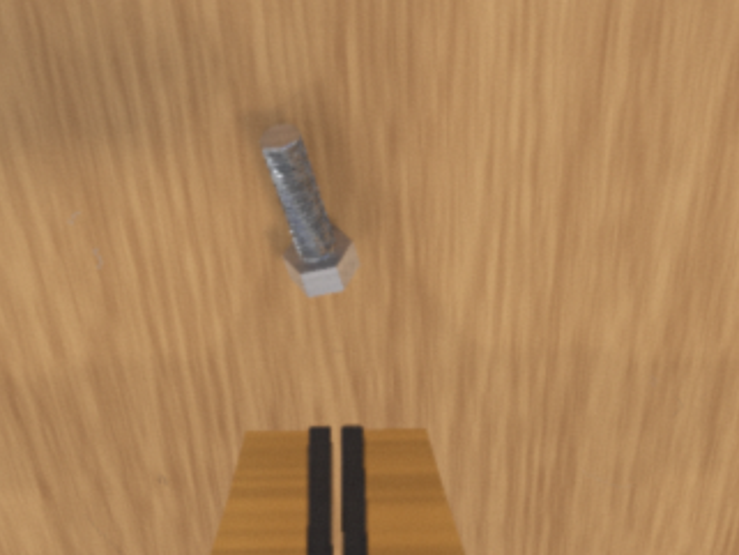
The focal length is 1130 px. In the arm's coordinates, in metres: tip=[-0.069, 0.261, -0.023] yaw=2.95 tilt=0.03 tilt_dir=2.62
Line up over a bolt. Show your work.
Bolt: at (307, 215)
Going straight down, the gripper lands at: (322, 151)
Gap right in the picture ≈ -0.003 m
Gap up in the picture ≈ -0.007 m
Picture right, in the arm's axes = (cos(yaw), sin(yaw)) = (cos(2.95), sin(2.95)) = (-0.982, 0.190)
Picture up, in the arm's axes = (-sin(yaw), cos(yaw)) = (-0.190, -0.982)
Move = gap right · picture right + gap up · picture up = -0.003 · (-0.982, 0.190) + (-0.007) · (-0.190, -0.982) = (0.004, 0.006) m
Goal = tip + move = (-0.069, 0.261) + (0.004, 0.006) = (-0.065, 0.267) m
Distance to move = √(0.004² + 0.006²) = 0.007 m
Lined up before moving (within 0.02 m)? 0.007 < 0.02, so yes
